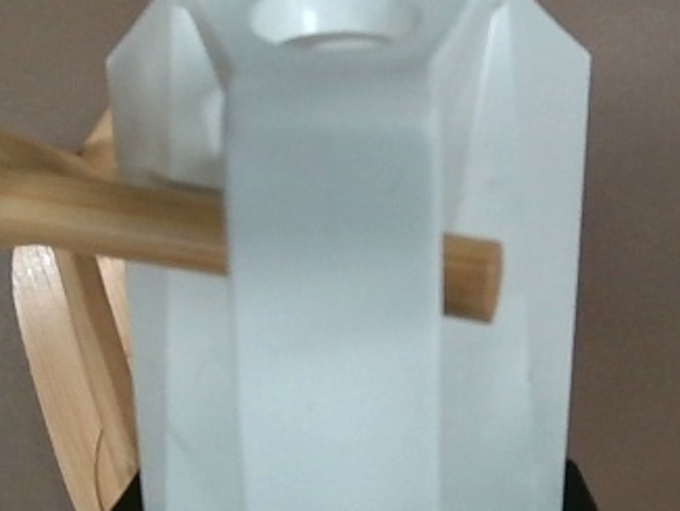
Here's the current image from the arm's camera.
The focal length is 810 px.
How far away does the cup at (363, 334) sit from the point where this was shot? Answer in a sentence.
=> The camera is separated from the cup at (363, 334) by 8.7cm.
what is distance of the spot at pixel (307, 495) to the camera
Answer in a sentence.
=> In this image, the depth of the spot at pixel (307, 495) is roughly 9.4cm.
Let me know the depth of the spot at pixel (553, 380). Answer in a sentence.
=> From the look of it, the spot at pixel (553, 380) is 11.6cm from the camera.
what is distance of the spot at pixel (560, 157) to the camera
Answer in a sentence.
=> Measured from the camera, the spot at pixel (560, 157) is 11.5cm away.
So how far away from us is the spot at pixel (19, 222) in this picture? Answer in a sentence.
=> Relative to the camera, the spot at pixel (19, 222) sits at a depth of 10.6cm.
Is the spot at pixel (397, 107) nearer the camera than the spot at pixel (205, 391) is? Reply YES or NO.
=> YES
